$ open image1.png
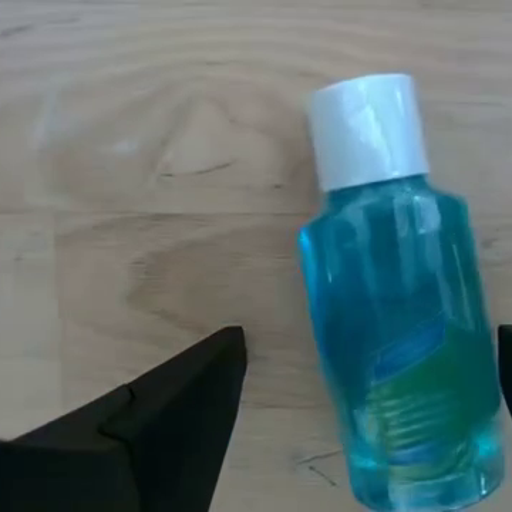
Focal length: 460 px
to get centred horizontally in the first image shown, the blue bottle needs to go left.
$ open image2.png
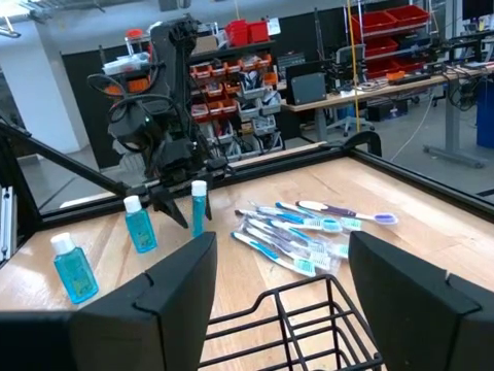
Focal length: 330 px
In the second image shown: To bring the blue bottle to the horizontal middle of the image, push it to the right.
